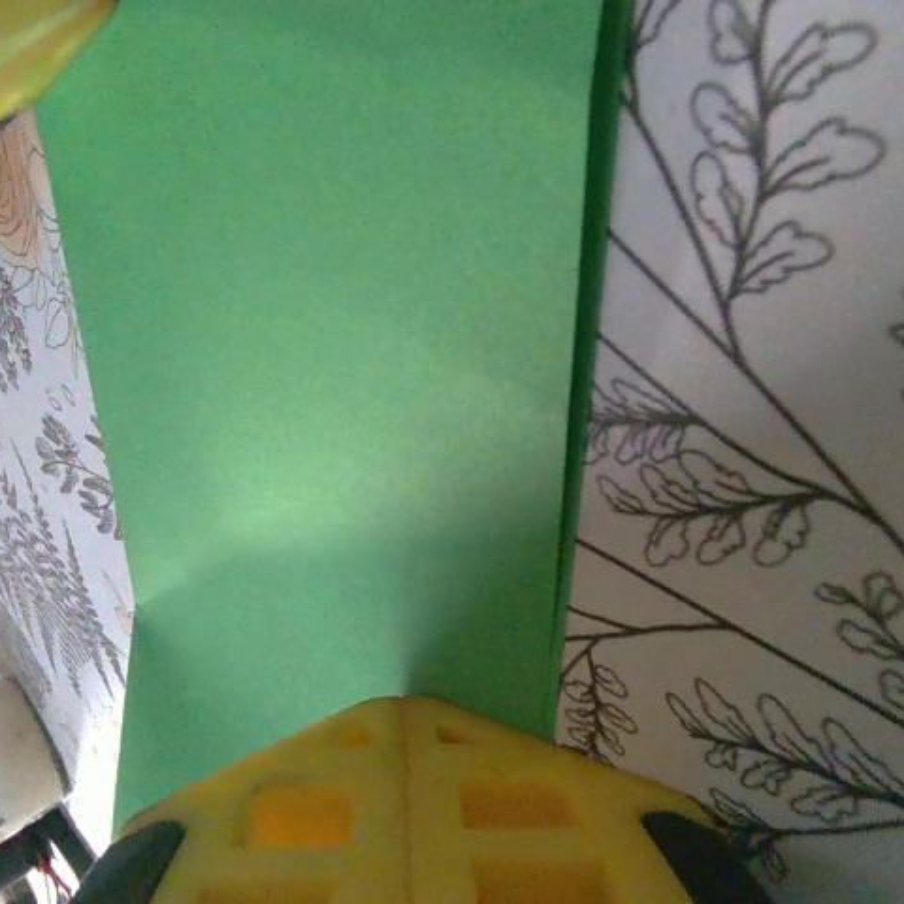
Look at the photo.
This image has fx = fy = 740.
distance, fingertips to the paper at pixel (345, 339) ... 51 millimeters
